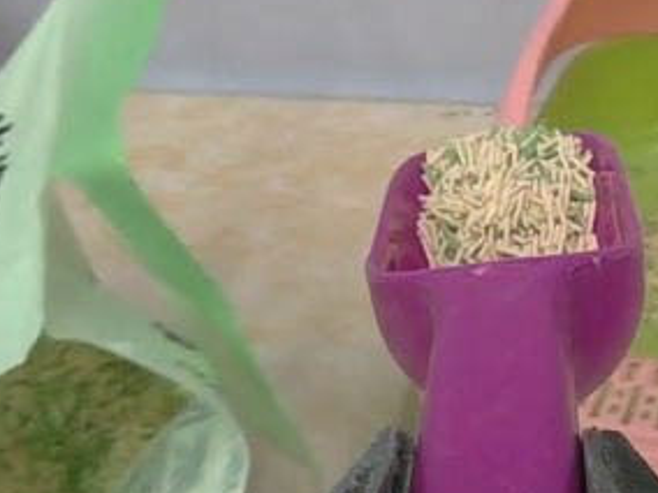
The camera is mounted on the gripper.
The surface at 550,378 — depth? 0.14 m
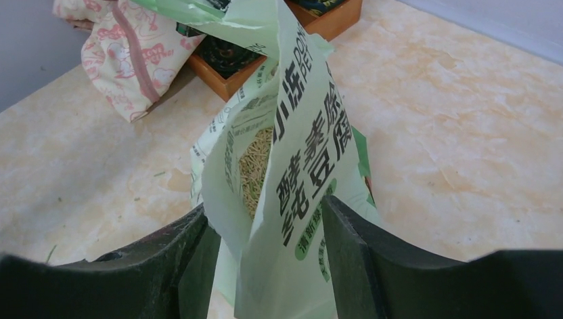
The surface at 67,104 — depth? 0.45 m
